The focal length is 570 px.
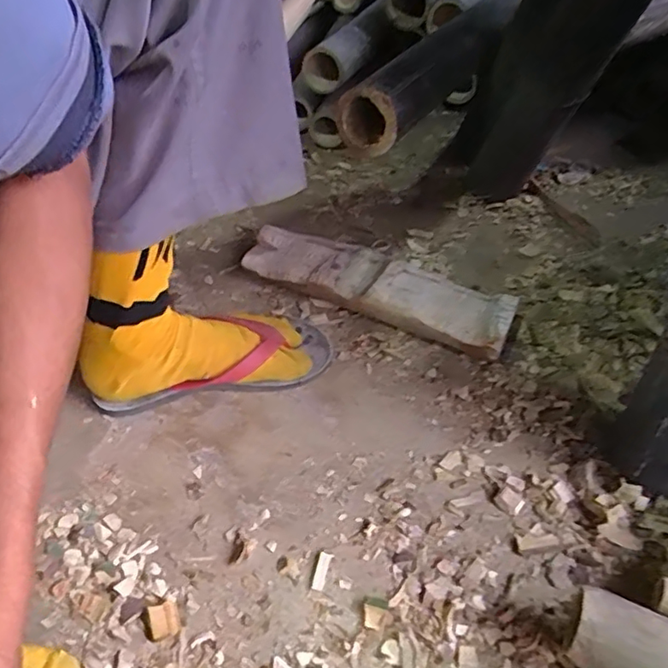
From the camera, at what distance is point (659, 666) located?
337mm

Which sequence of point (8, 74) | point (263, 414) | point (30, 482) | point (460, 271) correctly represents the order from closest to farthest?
point (8, 74), point (30, 482), point (263, 414), point (460, 271)

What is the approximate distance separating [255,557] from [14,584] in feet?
0.783

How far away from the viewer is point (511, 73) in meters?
0.793

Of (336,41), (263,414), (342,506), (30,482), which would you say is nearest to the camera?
(30,482)

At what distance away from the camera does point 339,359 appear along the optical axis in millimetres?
592

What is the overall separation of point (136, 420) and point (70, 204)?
11.92 inches

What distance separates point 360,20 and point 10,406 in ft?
2.651

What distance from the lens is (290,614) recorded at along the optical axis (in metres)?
0.431

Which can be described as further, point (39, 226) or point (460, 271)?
point (460, 271)

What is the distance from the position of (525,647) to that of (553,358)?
0.269 meters

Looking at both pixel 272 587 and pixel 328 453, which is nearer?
pixel 272 587

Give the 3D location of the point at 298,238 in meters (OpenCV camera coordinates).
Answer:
(-0.040, -0.108, 0.651)

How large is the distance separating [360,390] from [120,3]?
37.0cm

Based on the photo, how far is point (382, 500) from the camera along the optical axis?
0.485 meters

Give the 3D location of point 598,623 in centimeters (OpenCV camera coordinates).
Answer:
(16.3, 17.9, 35.5)

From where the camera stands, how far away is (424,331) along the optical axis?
575 millimetres

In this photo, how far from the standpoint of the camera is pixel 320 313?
2.096 ft

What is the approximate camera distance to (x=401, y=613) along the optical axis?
1.391ft

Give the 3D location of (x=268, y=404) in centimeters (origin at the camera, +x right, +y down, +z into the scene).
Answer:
(-6.4, 6.9, 55.8)

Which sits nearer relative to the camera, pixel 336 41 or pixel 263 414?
pixel 263 414

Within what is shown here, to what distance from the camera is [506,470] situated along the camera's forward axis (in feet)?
1.623

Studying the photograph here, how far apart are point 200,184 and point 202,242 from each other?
29.1cm
